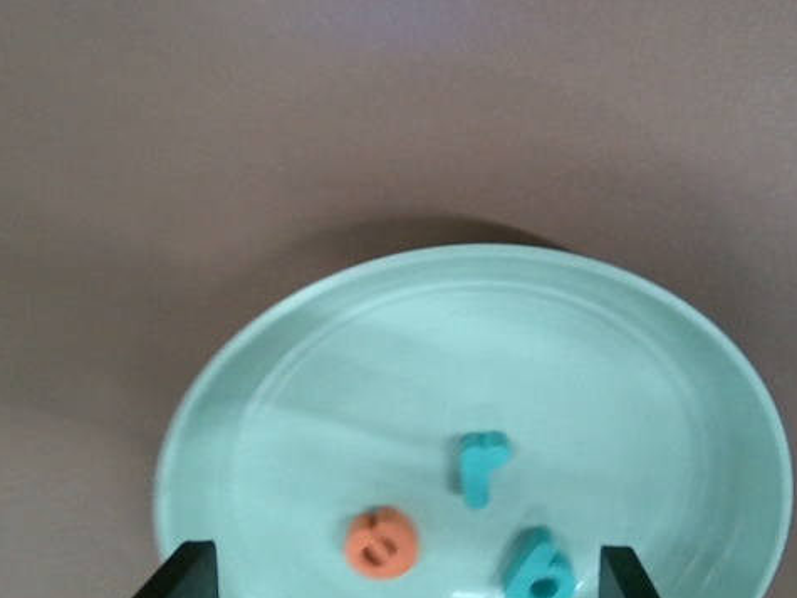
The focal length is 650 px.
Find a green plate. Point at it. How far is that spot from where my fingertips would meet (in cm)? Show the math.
Where the fingertips would meet: at (414, 560), depth ~ 16.4 cm
Green plate: at (655, 355), depth ~ 20.0 cm
Ahead = object depth - fingertip depth = 20.0 - 16.4 = 3.6 cm
Right of the fingertips ~ 7.2 cm
Down from the fingertips ~ -5.0 cm
Total distance = sqrt(ahead**2 + right**2 + down**2) = sqrt(3.6**2 + 7.2**2 + (-5.0)**2) = 9.5 cm
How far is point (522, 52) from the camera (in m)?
0.17
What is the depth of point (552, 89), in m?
0.18
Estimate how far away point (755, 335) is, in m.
0.21
